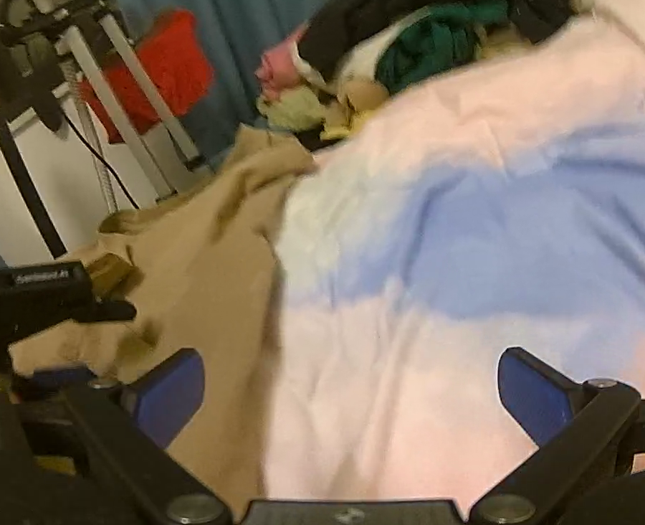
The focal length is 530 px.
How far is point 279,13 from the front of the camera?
4.479 feet

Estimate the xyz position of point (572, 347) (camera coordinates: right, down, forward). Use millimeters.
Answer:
(105, 37, 206)

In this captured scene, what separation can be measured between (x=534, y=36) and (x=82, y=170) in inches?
54.87

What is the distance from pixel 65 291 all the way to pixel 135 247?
8.11 inches

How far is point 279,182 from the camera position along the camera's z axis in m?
0.446

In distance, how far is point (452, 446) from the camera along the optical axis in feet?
0.657

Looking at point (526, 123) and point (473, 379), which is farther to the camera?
point (526, 123)

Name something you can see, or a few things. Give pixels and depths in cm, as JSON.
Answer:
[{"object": "tan garment", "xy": [201, 272], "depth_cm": 37.8}, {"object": "pastel duvet", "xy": [595, 215], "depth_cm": 25.5}]

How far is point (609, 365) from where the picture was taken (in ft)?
0.619

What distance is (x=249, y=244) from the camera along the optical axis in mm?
380

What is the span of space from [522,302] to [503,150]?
0.482 ft

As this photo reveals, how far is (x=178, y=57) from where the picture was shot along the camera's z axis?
106.4 cm

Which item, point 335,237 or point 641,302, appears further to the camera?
point 335,237

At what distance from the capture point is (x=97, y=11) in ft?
3.247

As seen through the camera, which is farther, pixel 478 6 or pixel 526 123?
pixel 478 6

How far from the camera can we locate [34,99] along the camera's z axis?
1.514 metres

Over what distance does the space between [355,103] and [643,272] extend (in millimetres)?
908

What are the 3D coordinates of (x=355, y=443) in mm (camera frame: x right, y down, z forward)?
(14, 80, 226)
